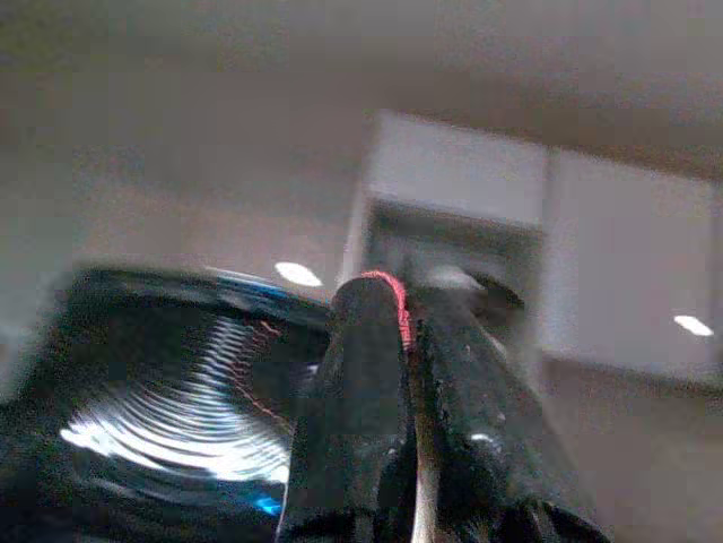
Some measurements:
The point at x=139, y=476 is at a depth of 50.6cm.
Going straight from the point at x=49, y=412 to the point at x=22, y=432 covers 3.1cm.
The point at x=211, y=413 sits 55.6cm from the camera.
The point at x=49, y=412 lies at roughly 54.1cm from the camera.
